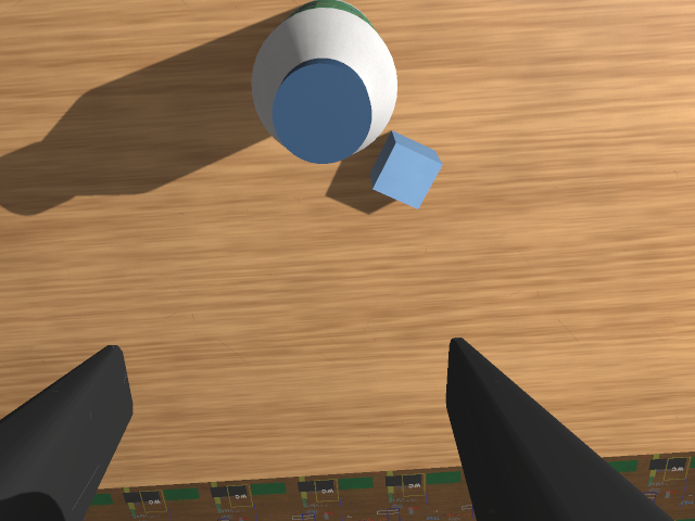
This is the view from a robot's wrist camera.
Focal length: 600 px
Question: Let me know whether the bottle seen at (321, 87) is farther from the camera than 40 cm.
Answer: nope

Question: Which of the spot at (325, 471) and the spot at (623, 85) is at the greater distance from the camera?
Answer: spot at (325, 471)

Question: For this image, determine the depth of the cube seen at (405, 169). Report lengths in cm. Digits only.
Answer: 31.6

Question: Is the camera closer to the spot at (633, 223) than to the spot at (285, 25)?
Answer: nope

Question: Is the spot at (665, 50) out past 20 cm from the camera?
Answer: yep

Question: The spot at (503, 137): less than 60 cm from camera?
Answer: yep

